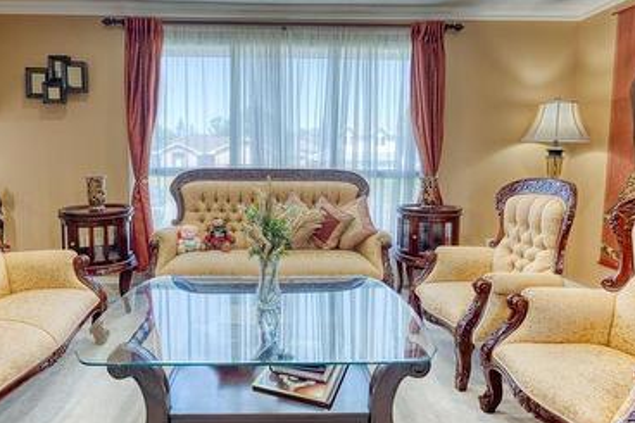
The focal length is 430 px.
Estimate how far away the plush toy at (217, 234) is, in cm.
349.0
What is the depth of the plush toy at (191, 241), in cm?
339.8
